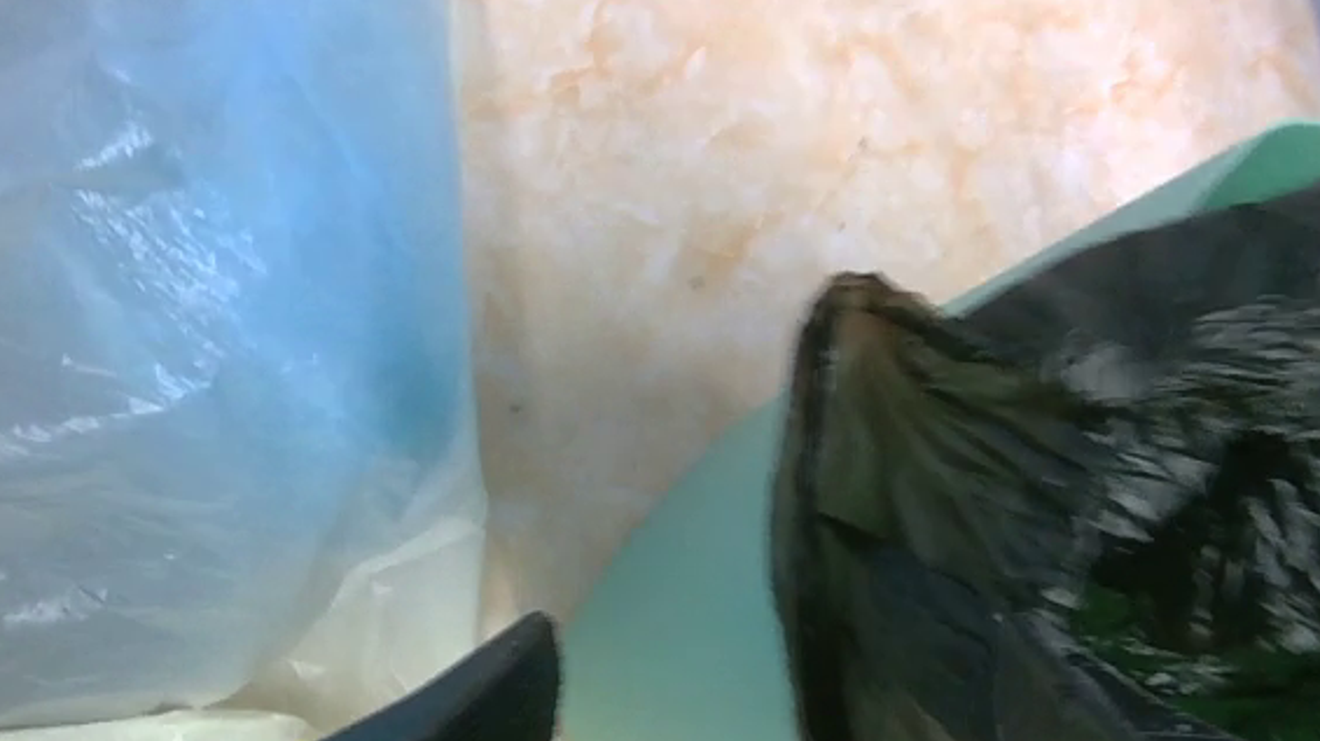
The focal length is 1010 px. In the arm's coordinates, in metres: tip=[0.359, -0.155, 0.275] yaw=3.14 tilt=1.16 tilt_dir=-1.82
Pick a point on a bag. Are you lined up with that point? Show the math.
Bag: at (1316, 452)
Going straight down, the gripper lands at: (436, 698)
Error right in the picture ≈ 0.086 m
Error up in the picture ≈ 0.033 m
Picture right, in the arm's axes = (cos(yaw), sin(yaw)) = (cos(3.14), sin(3.14)) = (-1.000, 0.002)
Picture up, in the arm's axes = (-sin(yaw), cos(yaw)) = (-0.002, -1.000)
Move = error right × picture right + error up × picture up = 0.086 × (-1.000, 0.002) + 0.033 × (-0.002, -1.000) = (-0.086, -0.033) m
Goal = tip + move = (0.359, -0.155) + (-0.086, -0.033) = (0.273, -0.188) m
Length of the move = √((-0.086)² + (-0.033)²) = 0.092 m
Lined up (within 0.02 m)? 0.092 ≥ 0.02, so no
